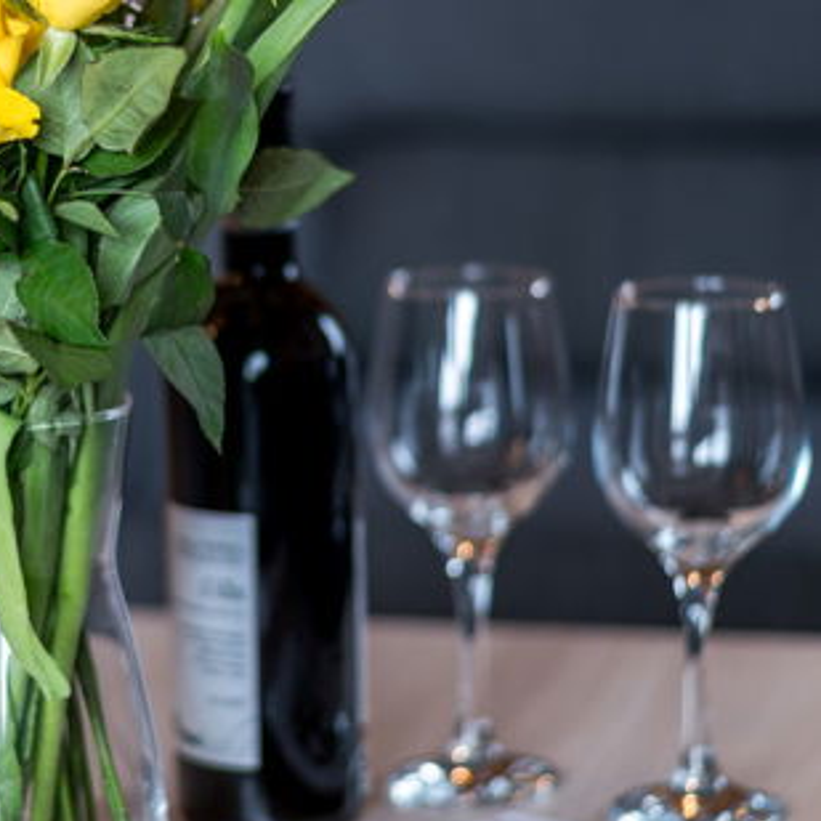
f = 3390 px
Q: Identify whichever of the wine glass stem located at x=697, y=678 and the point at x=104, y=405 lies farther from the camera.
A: wine glass stem located at x=697, y=678
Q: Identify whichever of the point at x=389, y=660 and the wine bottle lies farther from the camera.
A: point at x=389, y=660
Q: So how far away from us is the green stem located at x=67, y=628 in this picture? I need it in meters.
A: 1.19
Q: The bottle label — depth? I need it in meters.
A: 1.32
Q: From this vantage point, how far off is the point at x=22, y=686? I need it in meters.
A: 1.18
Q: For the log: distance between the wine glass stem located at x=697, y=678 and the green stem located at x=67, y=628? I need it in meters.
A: 0.30
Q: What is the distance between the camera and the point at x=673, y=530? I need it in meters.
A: 1.34
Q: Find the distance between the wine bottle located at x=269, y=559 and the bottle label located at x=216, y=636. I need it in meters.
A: 0.04
